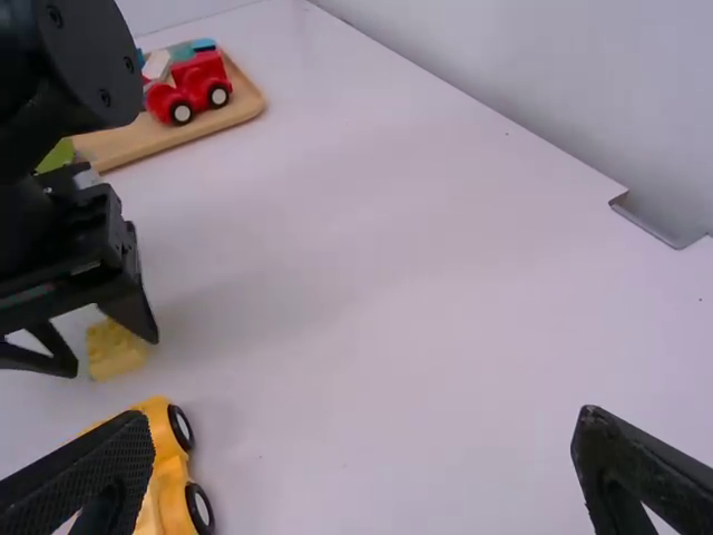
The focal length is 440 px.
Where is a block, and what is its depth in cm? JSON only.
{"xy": [115, 350], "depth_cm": 28.1}
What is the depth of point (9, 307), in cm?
20.6
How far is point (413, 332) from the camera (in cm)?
28.8
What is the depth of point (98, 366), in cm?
27.7
